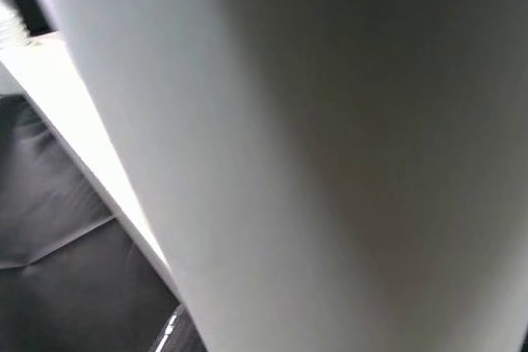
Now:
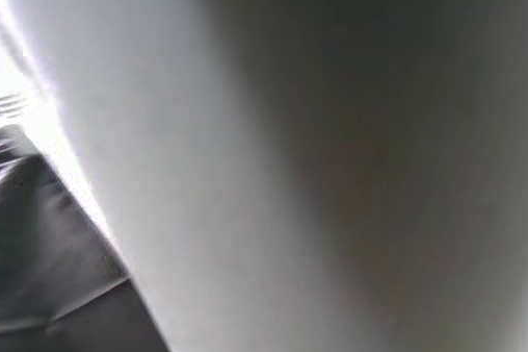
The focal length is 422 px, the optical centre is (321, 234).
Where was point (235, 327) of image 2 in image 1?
[229, 194]
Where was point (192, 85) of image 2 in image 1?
out of view
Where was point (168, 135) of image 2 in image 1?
out of view
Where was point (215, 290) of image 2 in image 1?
[208, 144]
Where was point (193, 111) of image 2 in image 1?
out of view
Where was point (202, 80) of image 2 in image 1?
out of view
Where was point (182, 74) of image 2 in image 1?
out of view
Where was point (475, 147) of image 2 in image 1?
out of view
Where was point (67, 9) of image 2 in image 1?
out of view
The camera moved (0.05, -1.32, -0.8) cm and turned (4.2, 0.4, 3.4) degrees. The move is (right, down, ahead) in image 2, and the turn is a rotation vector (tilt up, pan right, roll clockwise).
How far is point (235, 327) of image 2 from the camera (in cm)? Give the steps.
In image 1: (229, 194)
Lens distortion: small
Corrected for the turn = (229, 194) rotated by (-4.2, -0.4, -3.4) degrees = (225, 231)
Parallax in y = 231 − 327 = -96 px
Pixels from centre = 231 − 234 = -3 px
Depth = (focal length × move down − pixels from centre × move ahead) ÷ parallax = (422 × (-1.32) − (-3) × (-0.8)) ÷ (-96) = (-557.04 − 2.4) ÷ (-96) = -559.44 ÷ (-96) = 5.8 cm
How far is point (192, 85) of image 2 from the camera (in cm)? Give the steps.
In image 1: out of view, so can't triangulate
Depth by eye ≈ 4.3 cm
